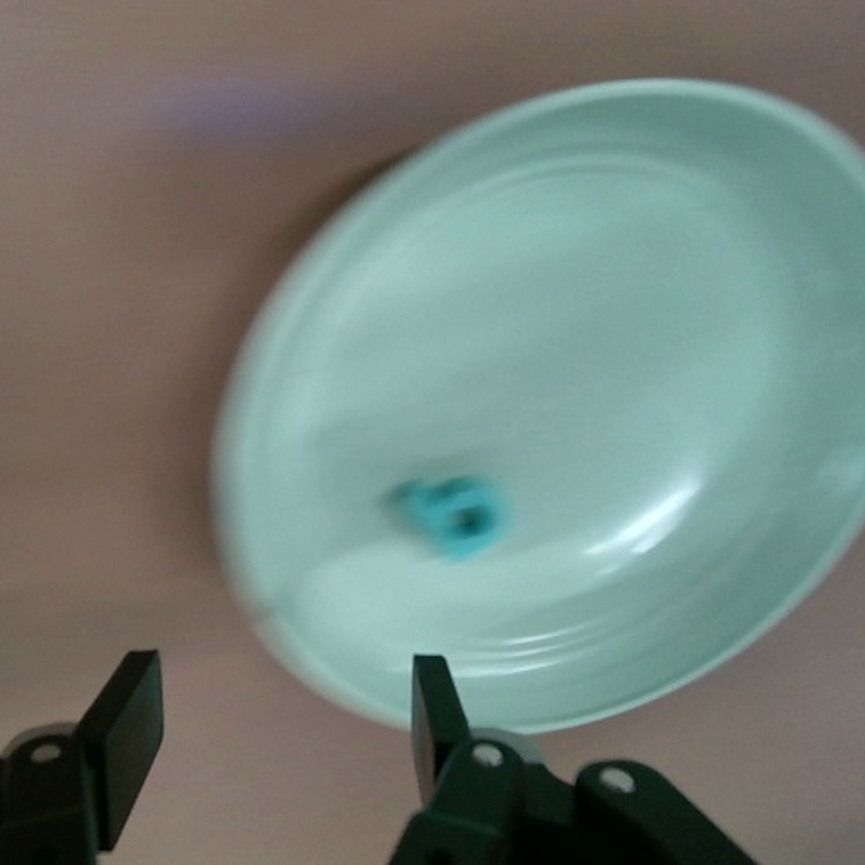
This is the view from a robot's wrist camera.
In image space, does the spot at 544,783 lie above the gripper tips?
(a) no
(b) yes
a
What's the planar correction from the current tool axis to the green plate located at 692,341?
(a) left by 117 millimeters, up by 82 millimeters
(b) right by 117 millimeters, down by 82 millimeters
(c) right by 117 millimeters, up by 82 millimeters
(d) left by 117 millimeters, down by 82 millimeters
c
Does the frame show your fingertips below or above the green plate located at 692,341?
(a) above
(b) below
b
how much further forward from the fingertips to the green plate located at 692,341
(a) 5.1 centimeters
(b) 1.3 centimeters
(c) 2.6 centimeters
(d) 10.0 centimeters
a
